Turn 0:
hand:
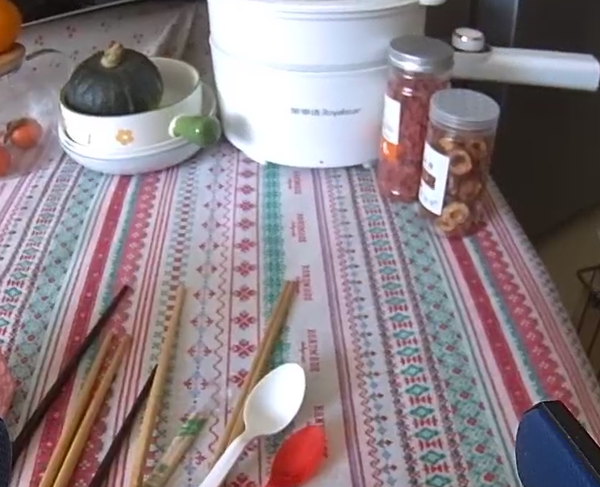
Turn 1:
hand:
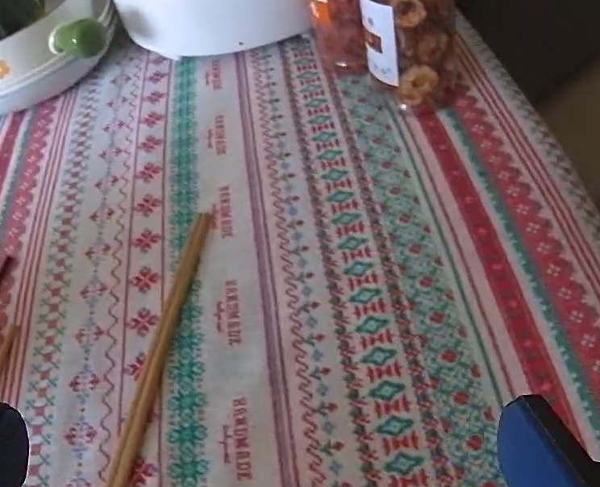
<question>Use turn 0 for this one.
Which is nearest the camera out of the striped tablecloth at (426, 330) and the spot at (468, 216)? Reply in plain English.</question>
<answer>Depth-wise, of the striped tablecloth at (426, 330) and the spot at (468, 216), the nearer is the striped tablecloth at (426, 330).</answer>
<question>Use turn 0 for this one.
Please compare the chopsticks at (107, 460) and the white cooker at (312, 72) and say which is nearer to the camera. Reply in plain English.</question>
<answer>In the depth comparison of the chopsticks at (107, 460) and the white cooker at (312, 72), the closer one is the chopsticks.</answer>
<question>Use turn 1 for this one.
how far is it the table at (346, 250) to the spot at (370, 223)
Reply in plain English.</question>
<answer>The Euclidean distance from the table at (346, 250) to the spot at (370, 223) measures 2.3 centimeters.</answer>
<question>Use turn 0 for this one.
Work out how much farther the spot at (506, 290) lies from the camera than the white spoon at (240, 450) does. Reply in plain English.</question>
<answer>The extra depth of the spot at (506, 290) over the white spoon at (240, 450) is 13.2 centimeters.</answer>
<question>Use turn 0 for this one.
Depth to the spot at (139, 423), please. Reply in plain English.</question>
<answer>The scene depth at the spot at (139, 423) is 36.9 centimeters.</answer>
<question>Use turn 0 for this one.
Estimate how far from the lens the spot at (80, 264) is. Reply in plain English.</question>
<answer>The range from the camera to the spot at (80, 264) is 49.2 centimeters.</answer>
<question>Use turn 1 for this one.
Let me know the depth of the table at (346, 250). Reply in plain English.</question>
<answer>The picture puts the table at (346, 250) at a depth of 32.1 centimeters.</answer>
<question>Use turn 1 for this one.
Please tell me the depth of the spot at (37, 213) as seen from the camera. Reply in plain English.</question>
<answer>The camera is separated from the spot at (37, 213) by 38.0 centimeters.</answer>
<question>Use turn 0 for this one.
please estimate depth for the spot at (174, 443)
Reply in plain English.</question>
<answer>The camera is separated from the spot at (174, 443) by 35.3 centimeters.</answer>
